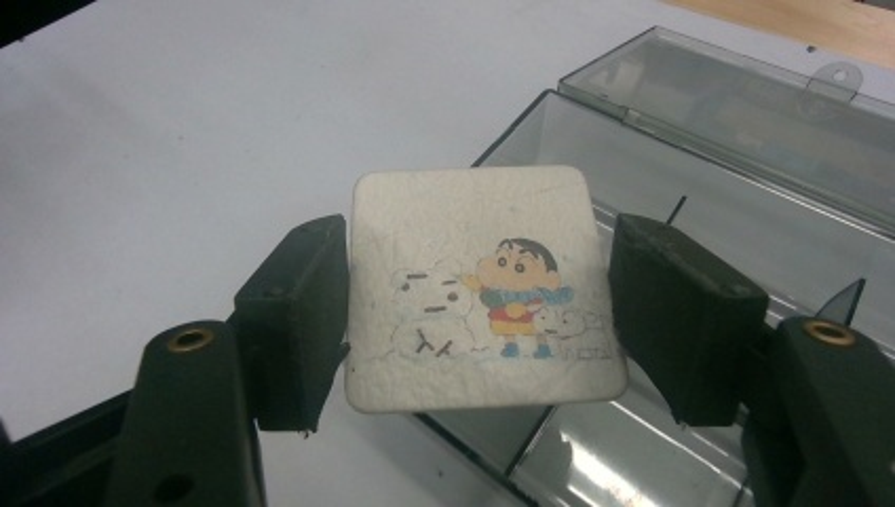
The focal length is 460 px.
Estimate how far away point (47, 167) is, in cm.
23.4
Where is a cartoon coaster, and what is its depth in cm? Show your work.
Location: (480, 311)
Edge pixels: (351, 293), (606, 283)
Size in pixels = √((606 - 351)² + (293 - 283)²) = 255 px
True size ≈ 5.0 cm
Distance = focal length · true size / size in pixels = 460 · 5.0 / 255 = 9.0 cm
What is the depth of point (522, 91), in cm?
23.9
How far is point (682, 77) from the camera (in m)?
0.24
